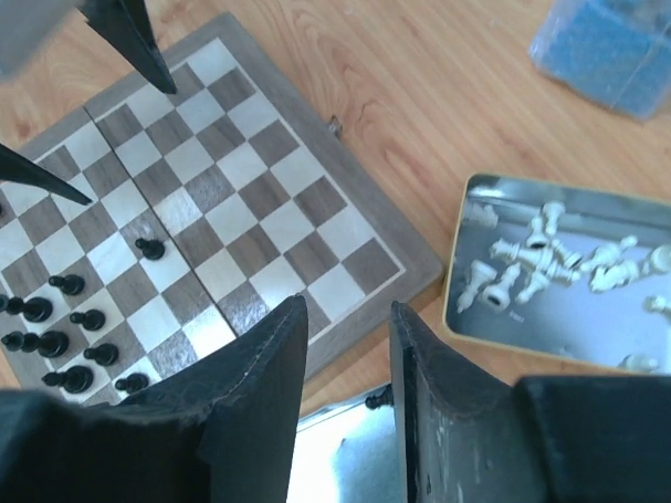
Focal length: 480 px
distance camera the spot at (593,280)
0.328 meters
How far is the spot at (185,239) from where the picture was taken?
0.357 meters
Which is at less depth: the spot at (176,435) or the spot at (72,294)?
the spot at (176,435)
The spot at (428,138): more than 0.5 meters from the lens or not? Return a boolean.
false
